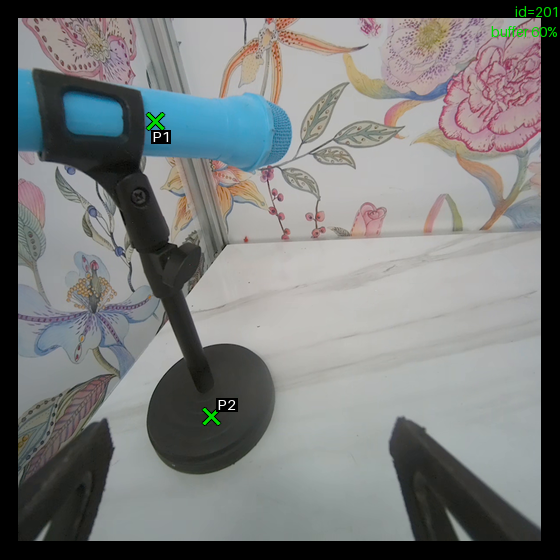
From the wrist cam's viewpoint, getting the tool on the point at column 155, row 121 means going up.
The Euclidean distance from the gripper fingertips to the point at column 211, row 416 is 15.4cm.
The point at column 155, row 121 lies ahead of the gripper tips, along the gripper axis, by 11.6cm.
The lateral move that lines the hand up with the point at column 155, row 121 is 5.0cm left.
